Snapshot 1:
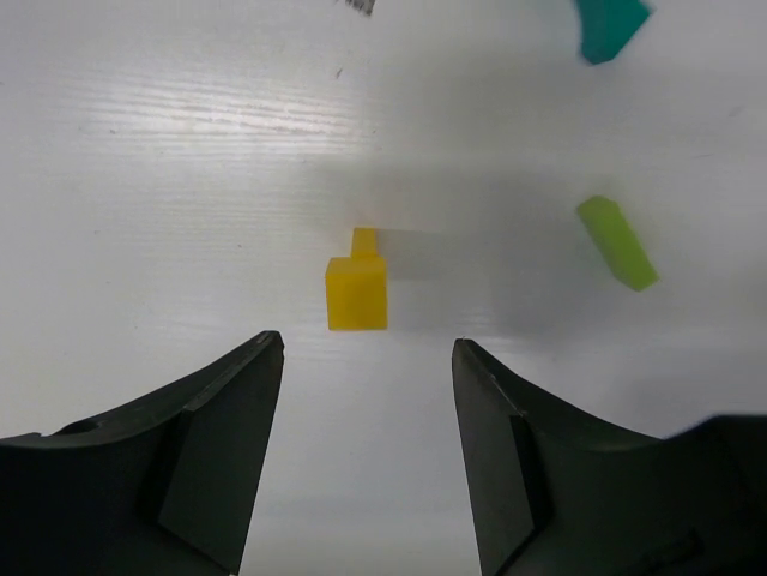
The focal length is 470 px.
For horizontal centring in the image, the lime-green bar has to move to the left.
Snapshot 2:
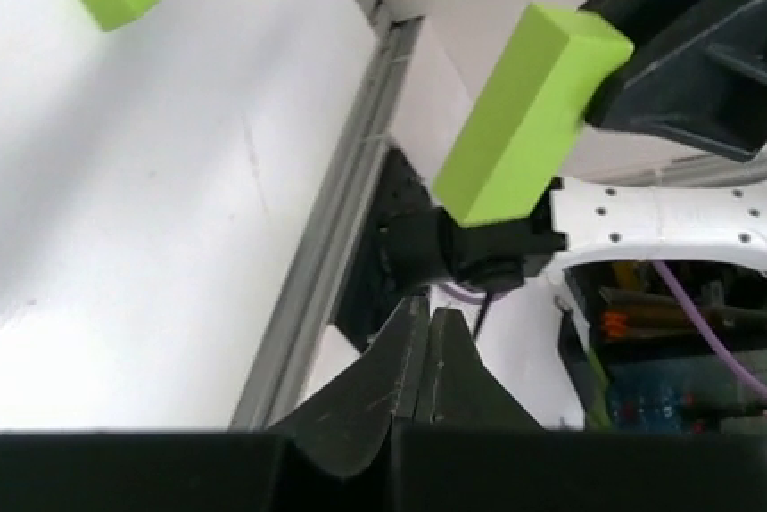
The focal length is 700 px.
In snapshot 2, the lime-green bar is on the right.
